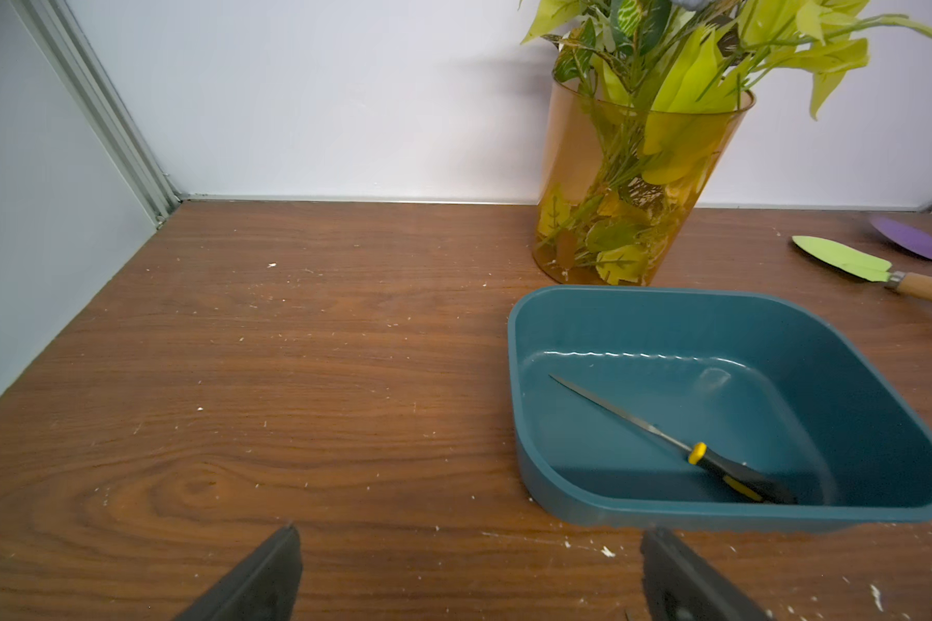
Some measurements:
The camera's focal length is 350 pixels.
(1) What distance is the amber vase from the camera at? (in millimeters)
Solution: Depth: 295 mm.
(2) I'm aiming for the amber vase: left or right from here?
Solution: Right, as far as I can tell.
